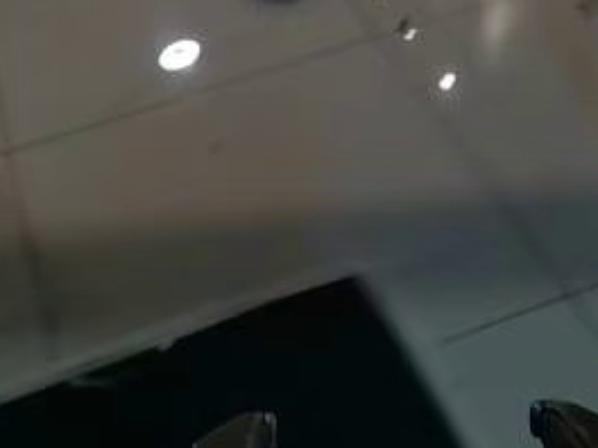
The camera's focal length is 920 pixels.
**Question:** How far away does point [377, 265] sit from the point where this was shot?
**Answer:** 104 cm from the camera.

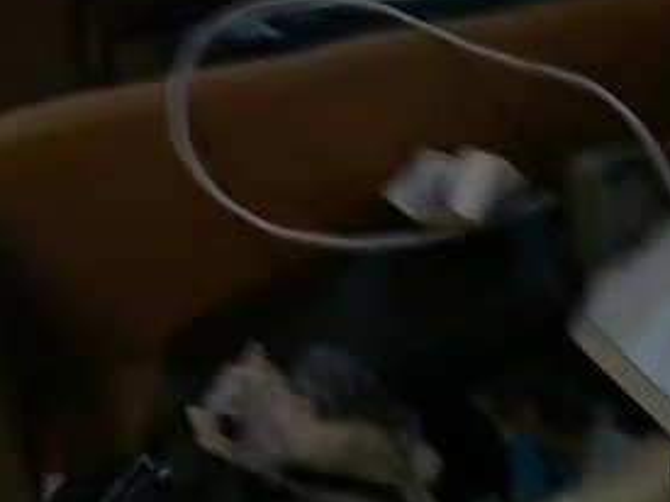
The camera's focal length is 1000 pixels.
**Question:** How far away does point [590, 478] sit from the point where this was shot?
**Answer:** 39 cm from the camera.

